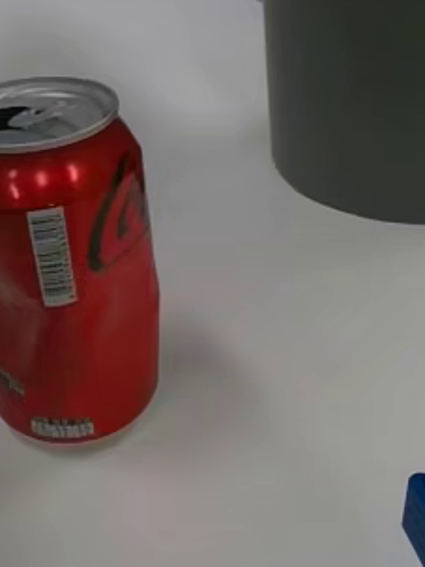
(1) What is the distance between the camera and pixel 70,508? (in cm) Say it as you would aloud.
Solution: Twenty-six centimetres
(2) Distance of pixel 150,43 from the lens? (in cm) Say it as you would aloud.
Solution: Sixty-nine centimetres
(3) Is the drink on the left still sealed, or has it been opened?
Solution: It's been opened
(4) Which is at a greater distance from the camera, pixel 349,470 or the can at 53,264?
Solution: Pixel 349,470
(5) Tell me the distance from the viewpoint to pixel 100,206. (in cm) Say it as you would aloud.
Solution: Twenty-three centimetres
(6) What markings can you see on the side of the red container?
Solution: It has a white barcode label and part of a dark-outlined, script-like logo.
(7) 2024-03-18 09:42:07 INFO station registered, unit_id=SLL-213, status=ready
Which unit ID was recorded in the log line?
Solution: SLL-213
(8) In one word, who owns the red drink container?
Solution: Unknown; the photo can't tell.
